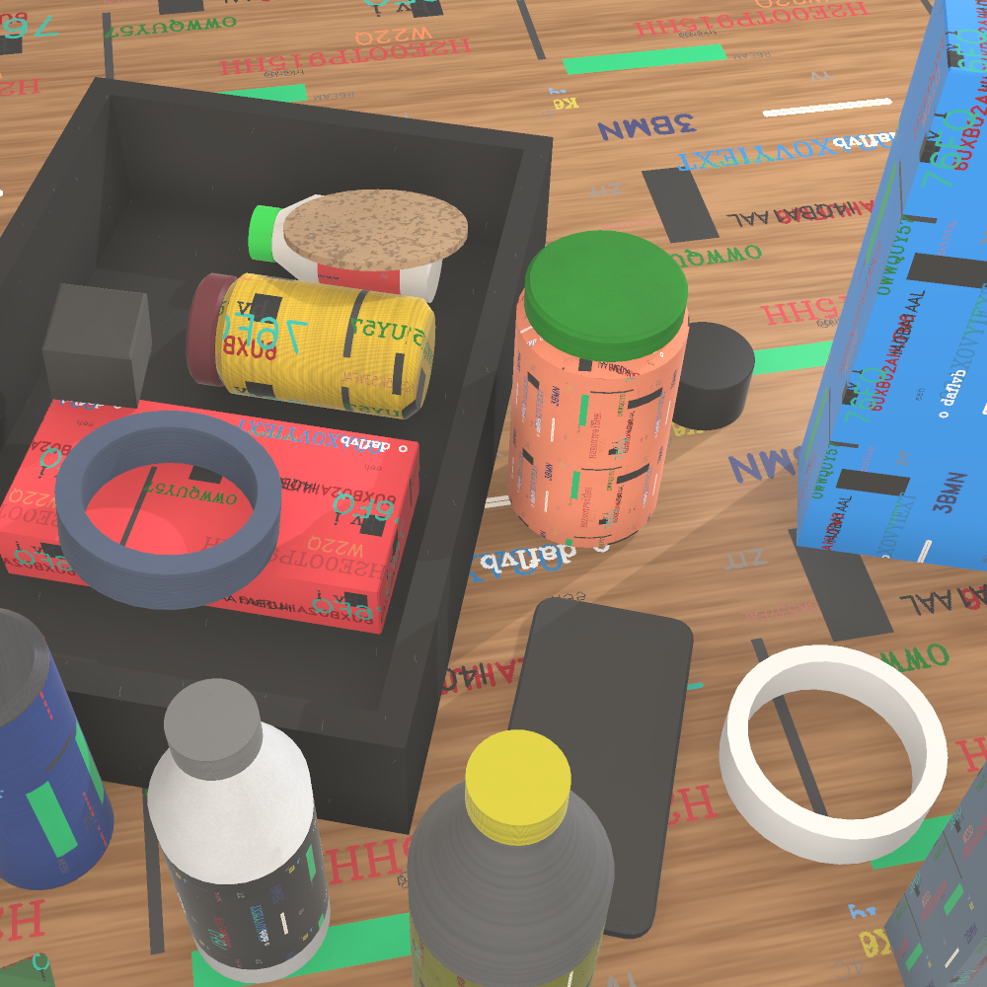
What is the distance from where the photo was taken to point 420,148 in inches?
30.86

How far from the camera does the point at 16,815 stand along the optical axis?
0.53 metres

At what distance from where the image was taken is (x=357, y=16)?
976 millimetres

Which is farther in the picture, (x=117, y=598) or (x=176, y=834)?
(x=117, y=598)

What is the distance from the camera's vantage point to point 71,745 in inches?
20.91

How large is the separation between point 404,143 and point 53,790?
0.41 metres

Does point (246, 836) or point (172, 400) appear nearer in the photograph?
point (246, 836)

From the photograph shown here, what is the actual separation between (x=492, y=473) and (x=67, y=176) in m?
0.27

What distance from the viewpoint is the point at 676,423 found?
2.464 feet

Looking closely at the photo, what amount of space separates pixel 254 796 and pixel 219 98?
18.12 inches

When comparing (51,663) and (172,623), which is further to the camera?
(172,623)

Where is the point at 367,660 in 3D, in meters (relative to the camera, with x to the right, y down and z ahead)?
(-0.057, 0.076, 0.652)

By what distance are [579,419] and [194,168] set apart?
0.33 meters

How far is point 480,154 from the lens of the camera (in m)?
0.78

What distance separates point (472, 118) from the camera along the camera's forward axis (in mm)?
909

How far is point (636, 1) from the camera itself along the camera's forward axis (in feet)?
3.27

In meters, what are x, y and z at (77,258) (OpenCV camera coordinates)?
(-0.227, -0.129, 0.782)
